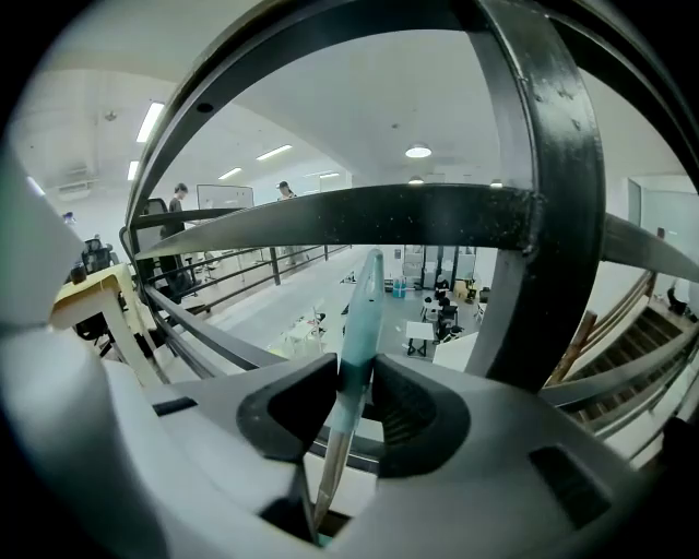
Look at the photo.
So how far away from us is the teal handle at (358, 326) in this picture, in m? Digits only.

0.096

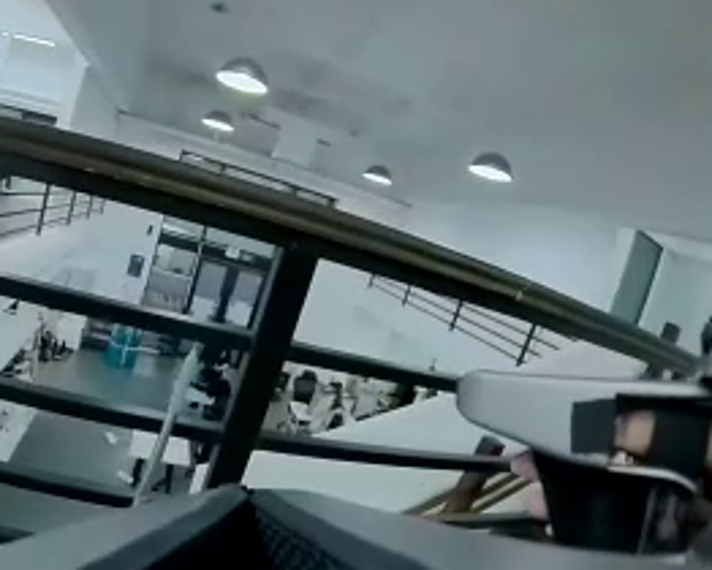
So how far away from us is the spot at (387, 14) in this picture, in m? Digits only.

3.586

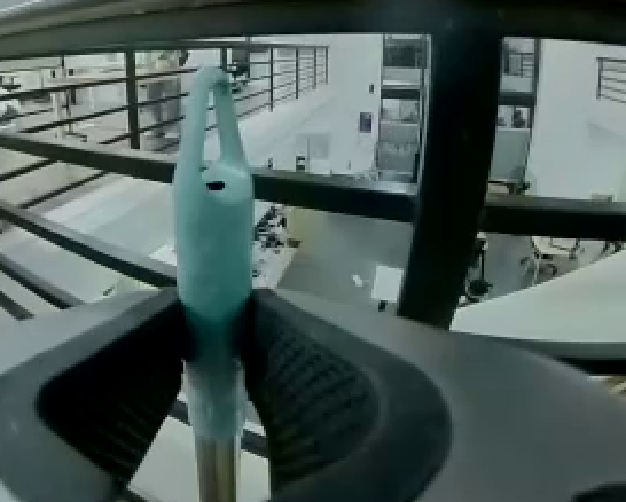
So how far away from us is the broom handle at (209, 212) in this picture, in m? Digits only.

0.091

